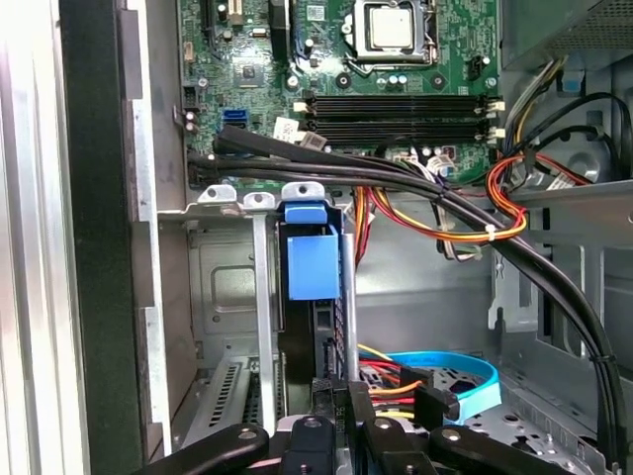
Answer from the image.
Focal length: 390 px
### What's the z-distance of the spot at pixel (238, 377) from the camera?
27.1 centimeters.

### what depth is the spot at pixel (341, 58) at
29.9 centimeters.

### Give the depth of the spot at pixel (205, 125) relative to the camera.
29.1 centimeters.

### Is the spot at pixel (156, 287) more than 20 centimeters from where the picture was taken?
Nope.

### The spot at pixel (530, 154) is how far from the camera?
27.3 centimeters.

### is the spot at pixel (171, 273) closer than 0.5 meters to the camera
Yep.

